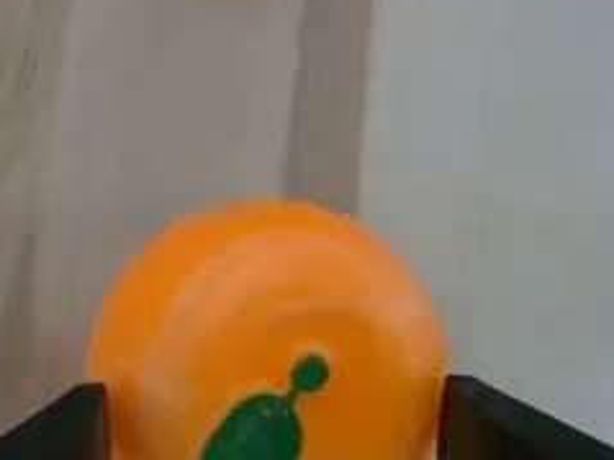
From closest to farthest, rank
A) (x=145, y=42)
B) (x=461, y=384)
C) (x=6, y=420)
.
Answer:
(x=461, y=384) → (x=6, y=420) → (x=145, y=42)

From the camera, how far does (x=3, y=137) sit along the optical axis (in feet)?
0.465

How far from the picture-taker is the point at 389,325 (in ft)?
0.367

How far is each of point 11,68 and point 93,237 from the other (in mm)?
34

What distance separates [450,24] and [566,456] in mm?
116

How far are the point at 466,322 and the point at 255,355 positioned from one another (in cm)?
7.3

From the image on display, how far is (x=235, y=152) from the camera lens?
0.515 ft

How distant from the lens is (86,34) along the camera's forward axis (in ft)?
0.494

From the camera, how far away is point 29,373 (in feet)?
0.446

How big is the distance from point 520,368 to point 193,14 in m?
0.094

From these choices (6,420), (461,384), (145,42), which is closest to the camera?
(461,384)

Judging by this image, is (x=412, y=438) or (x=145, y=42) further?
(x=145, y=42)

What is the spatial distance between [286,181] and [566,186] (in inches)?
2.44

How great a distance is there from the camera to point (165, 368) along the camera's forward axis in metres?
0.105

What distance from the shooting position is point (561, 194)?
18.2 cm

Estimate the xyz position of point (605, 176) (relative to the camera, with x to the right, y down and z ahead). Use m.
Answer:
(0.062, -0.011, 0.187)

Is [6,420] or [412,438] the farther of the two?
[6,420]

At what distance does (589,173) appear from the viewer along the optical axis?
0.609 ft

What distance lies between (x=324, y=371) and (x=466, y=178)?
0.078 m

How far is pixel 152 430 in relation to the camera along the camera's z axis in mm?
106

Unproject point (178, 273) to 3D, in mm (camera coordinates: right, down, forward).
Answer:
(-17, 6, 109)

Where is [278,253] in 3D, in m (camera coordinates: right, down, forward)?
(-0.004, 0.003, 0.110)
